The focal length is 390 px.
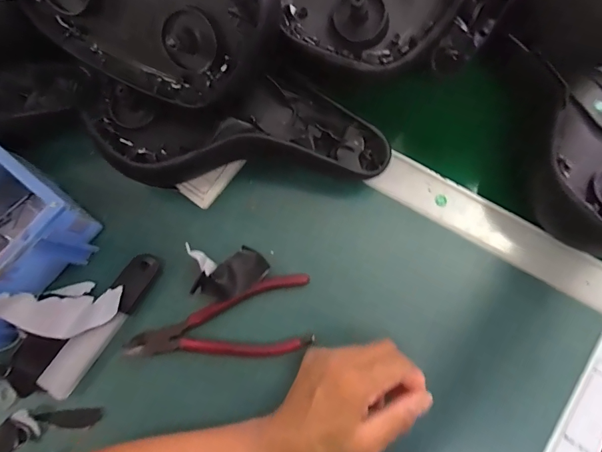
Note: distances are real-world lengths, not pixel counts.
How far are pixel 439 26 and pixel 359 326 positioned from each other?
0.264 metres

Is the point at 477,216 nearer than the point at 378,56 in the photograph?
No

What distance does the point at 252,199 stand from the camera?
355 millimetres

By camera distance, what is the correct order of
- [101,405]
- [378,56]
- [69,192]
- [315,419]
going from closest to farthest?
[315,419] < [378,56] < [101,405] < [69,192]

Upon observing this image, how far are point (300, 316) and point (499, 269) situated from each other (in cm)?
18.6

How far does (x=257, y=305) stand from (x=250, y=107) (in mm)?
173

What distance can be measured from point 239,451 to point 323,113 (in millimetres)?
259

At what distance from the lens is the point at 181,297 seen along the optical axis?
1.085 feet

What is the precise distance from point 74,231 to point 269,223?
157 mm

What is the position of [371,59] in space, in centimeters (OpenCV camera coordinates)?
(5.4, -12.8, 29.4)

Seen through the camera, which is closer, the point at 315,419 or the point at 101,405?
the point at 315,419

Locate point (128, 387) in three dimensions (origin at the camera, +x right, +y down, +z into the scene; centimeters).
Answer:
(-13.9, 13.1, 32.0)

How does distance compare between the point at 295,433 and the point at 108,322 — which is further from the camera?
the point at 108,322

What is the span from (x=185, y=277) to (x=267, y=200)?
0.098 metres

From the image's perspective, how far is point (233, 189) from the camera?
1.169ft

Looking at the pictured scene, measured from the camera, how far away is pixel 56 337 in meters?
0.318

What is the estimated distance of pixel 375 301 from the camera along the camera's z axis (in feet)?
1.216

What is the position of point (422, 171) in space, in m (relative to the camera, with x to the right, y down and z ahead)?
(0.112, -0.051, 0.350)

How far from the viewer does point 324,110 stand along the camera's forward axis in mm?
316

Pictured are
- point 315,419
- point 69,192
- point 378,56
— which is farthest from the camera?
point 69,192

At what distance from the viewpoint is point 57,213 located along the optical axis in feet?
0.914

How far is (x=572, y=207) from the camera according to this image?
286 millimetres

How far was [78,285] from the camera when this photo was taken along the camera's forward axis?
33.5 cm
